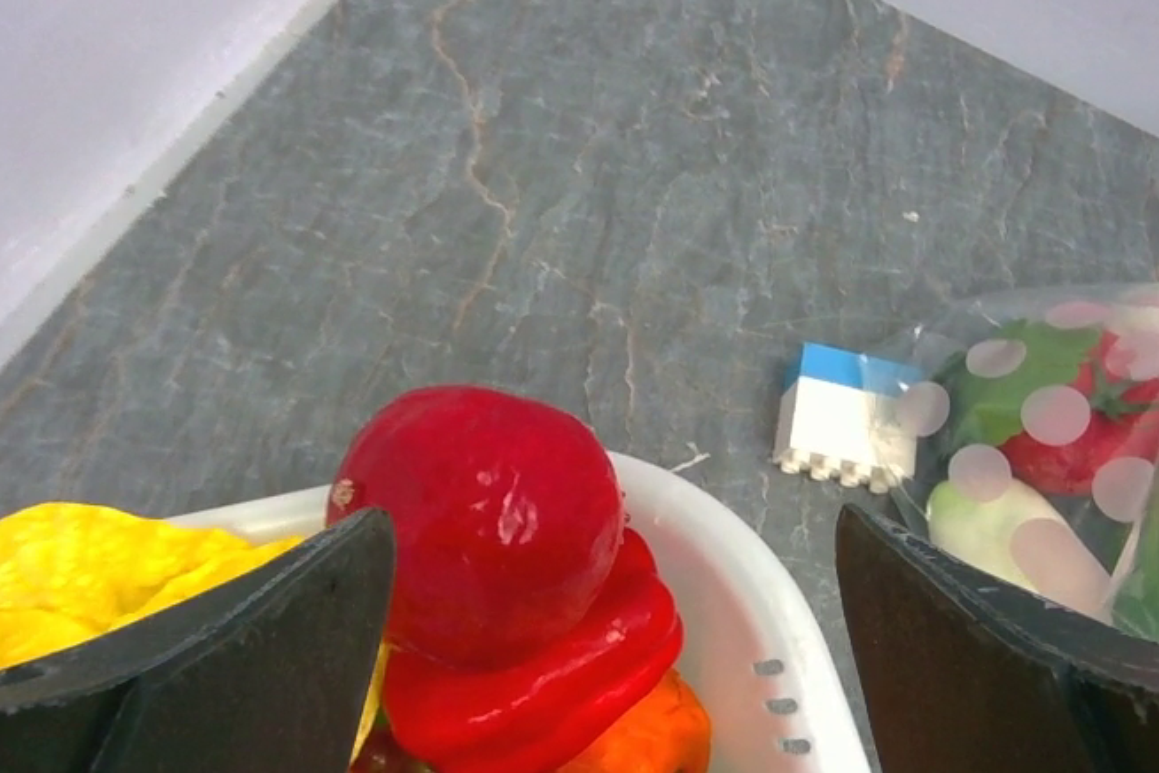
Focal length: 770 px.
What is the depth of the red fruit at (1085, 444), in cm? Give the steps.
True size ≈ 6.4 cm
Edges: (1042, 492), (1144, 379)
Apparent size = √((1144 - 1042)² + (492 - 379)²) = 152 px
Depth = focal length · true size / apparent size = 770 · 6.4 / 152 = 32.4 cm
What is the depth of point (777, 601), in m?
0.233
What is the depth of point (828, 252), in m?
0.445
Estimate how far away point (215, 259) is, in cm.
40.8
